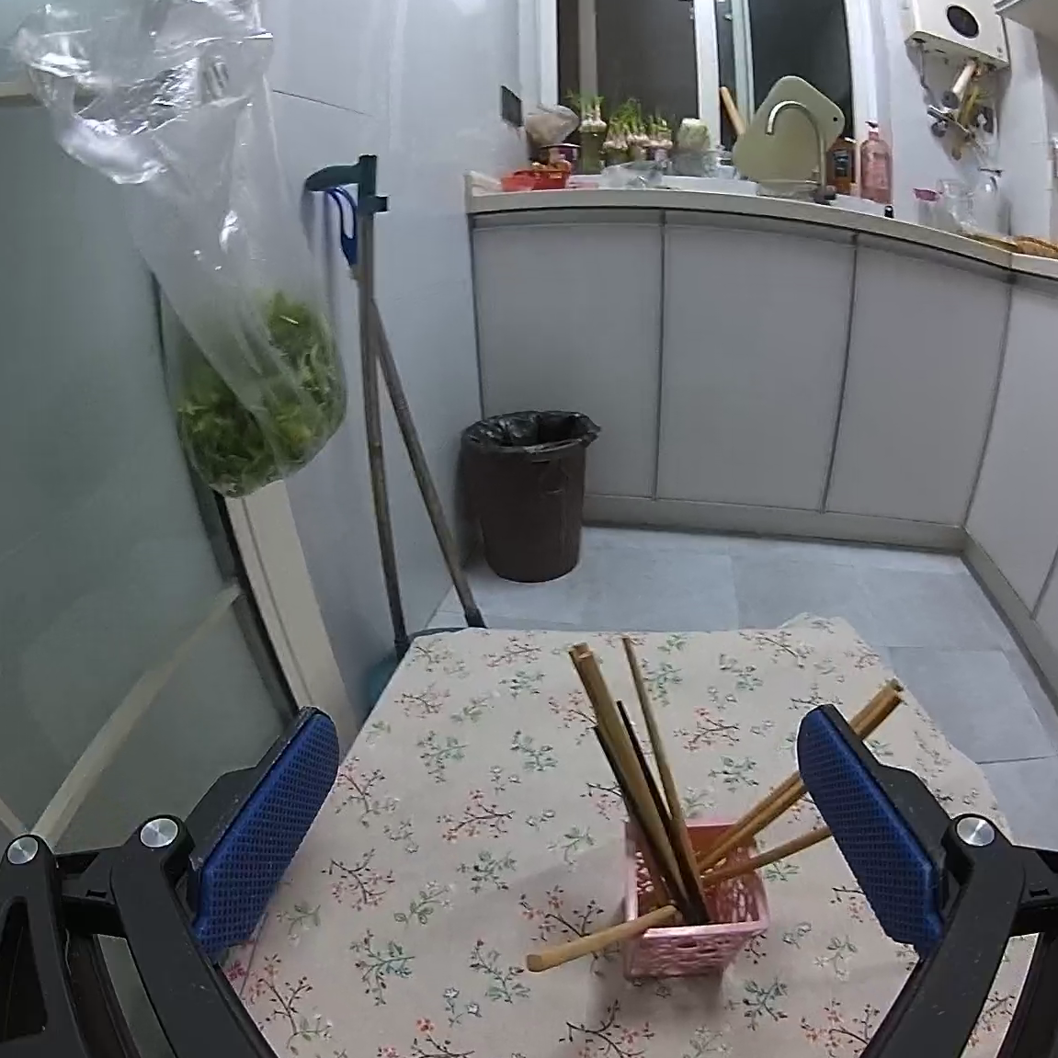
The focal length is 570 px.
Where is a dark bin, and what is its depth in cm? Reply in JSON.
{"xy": [529, 494], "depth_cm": 107.1}
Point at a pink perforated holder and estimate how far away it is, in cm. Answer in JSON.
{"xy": [695, 904], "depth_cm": 29.1}
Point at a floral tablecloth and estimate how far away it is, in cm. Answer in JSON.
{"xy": [432, 784], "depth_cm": 43.9}
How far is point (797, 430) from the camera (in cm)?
116.0
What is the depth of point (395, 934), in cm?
31.9
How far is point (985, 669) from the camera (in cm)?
87.7
